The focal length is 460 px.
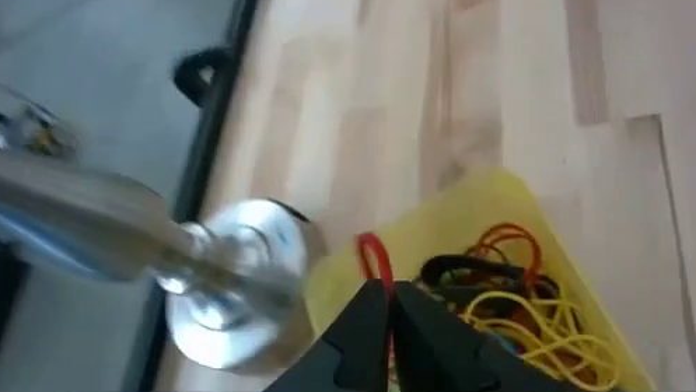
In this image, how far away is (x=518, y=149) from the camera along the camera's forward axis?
29.3 centimetres

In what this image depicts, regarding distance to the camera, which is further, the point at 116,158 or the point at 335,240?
the point at 116,158

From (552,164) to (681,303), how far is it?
0.10 m

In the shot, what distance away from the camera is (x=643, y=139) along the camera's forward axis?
0.26 metres

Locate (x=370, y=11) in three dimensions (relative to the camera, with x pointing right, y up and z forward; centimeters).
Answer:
(2.1, 16.9, 42.6)

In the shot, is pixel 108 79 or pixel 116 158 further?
pixel 108 79

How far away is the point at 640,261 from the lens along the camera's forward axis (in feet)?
0.76

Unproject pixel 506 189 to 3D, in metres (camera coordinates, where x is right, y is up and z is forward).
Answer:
(0.077, 0.003, 0.220)

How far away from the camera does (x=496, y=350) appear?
0.227 feet

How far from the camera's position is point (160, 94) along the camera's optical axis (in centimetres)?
231.0

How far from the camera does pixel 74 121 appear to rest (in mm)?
2680

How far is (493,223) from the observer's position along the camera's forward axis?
0.24m

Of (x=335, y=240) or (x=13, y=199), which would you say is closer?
(x=13, y=199)

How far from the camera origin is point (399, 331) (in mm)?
89

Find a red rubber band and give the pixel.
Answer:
[378,252]

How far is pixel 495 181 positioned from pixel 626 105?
115 mm

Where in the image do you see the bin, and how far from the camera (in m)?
(513, 209), 0.222 m

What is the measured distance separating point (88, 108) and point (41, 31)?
157.7 centimetres

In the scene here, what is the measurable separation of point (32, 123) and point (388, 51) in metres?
3.19
